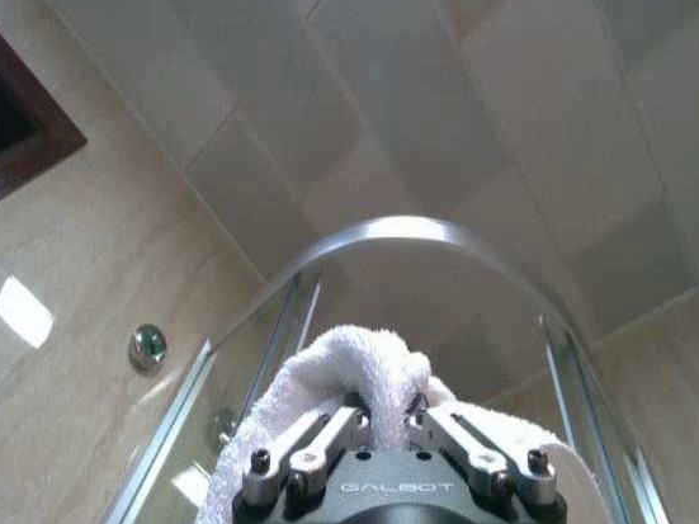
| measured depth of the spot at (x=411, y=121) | 1.2 m |
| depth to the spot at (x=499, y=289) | 1.3 m |
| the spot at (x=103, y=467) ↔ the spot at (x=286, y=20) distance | 0.9 m |
